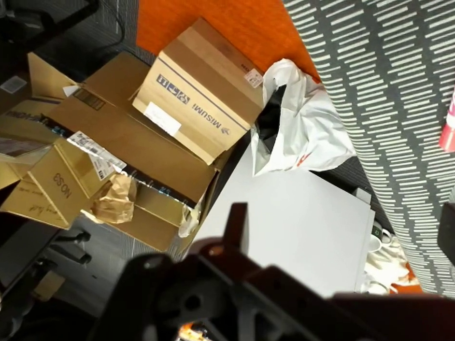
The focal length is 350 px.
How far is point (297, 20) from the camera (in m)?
0.290
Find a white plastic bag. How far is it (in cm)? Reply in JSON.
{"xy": [305, 126], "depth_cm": 95.4}
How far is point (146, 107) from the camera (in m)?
1.005
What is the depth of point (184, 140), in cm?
104.6
